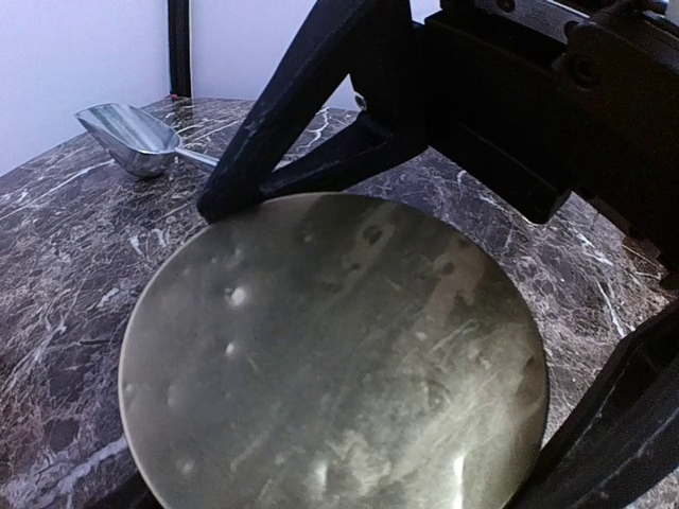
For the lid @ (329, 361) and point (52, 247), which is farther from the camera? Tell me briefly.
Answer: The more distant is point (52, 247).
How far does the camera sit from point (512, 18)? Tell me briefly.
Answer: Roughly 7.0 centimetres.
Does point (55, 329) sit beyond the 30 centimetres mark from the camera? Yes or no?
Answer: No
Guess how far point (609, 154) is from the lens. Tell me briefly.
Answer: The depth is 6.4 centimetres.
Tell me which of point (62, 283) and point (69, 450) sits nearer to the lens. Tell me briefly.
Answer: I'd say point (69, 450).
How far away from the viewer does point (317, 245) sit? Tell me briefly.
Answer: Around 7.7 centimetres.
